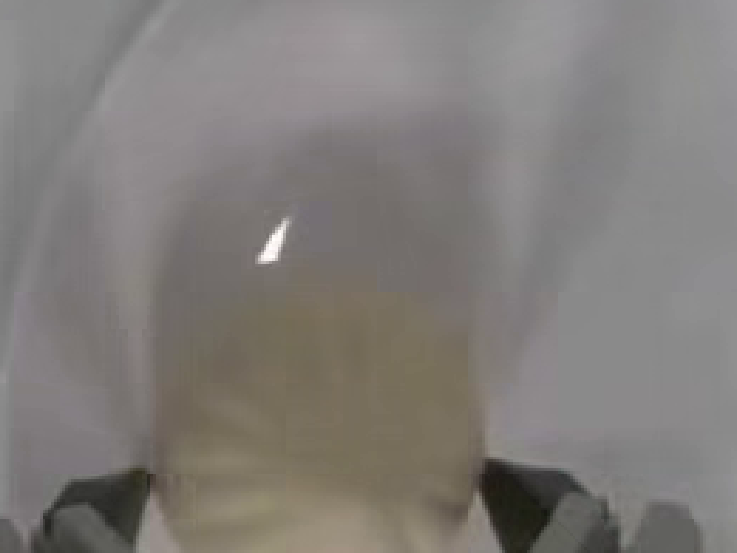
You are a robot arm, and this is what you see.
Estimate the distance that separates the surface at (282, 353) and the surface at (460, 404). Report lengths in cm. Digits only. 4.7
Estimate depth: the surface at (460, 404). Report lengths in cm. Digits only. 24.1
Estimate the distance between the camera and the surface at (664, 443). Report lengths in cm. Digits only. 25.9
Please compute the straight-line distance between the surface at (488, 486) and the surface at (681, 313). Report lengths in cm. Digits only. 7.2
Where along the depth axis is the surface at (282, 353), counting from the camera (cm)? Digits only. 23.6
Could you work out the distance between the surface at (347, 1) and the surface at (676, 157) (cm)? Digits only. 9.6
